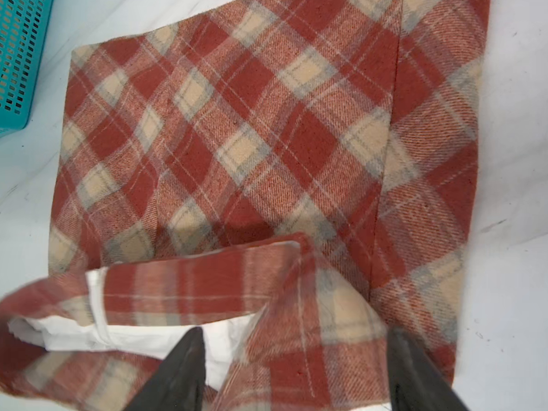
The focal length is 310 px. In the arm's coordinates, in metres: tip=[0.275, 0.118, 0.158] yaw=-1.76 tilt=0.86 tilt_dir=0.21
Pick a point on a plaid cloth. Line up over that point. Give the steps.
Plaid cloth: at (271, 129)
Spot straight below the gripper: (380, 304)
Offset right in the image ≈ -0.086 m
Offset up in the image ≈ 0.134 m
Image right, in the arm's axes = (cos(yaw), sin(yaw)) = (cos(-1.76), sin(-1.76)) = (-0.188, -0.982)
Image up, in the arm's axes = (-sin(yaw), cos(yaw)) = (0.982, -0.188)
Move = offset right * image right + offset up * image up = -0.086 * (-0.188, -0.982) + 0.134 * (0.982, -0.188) = (0.148, 0.059) m
New position = tip + move = (0.275, 0.118) + (0.148, 0.059) = (0.423, 0.177) m
Length of the move = sqrt(0.148^2 + 0.059^2) = 0.159 m
Lined up before the move (within 0.02 m)? 0.159 >= 0.02, so no
